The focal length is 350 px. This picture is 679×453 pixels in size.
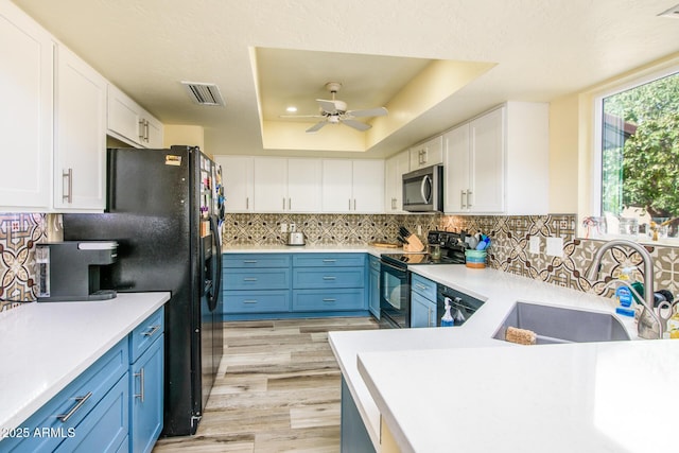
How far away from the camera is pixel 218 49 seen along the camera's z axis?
5.44ft

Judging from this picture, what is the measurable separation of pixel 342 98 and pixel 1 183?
2793 millimetres

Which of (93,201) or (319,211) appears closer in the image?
(93,201)

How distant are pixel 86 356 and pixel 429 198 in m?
2.77

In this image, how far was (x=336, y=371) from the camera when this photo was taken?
290cm

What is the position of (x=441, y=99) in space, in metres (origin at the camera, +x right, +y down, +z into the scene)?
(0.69, -0.86, 2.39)

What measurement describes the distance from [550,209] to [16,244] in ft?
10.1

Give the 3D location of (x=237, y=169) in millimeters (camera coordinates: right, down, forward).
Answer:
(-1309, -732, 4516)

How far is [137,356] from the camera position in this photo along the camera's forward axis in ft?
5.41

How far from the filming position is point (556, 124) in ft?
7.71

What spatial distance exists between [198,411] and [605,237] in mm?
2614

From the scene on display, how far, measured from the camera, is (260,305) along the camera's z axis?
4191mm

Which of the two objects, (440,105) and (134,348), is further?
(440,105)

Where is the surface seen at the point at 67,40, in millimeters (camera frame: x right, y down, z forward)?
(-1195, -816, 1552)

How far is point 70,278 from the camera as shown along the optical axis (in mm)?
1788

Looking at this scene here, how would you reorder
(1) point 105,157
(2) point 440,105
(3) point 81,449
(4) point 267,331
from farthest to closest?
(4) point 267,331
(2) point 440,105
(1) point 105,157
(3) point 81,449

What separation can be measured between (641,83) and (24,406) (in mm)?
2844

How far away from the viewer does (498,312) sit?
5.48ft

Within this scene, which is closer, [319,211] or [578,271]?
[578,271]

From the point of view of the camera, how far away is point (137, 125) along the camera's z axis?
2.38 metres

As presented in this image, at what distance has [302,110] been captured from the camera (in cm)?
393

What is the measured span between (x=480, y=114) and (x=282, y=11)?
1.79 metres

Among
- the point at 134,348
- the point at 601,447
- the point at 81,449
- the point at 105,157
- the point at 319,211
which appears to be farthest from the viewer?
the point at 319,211
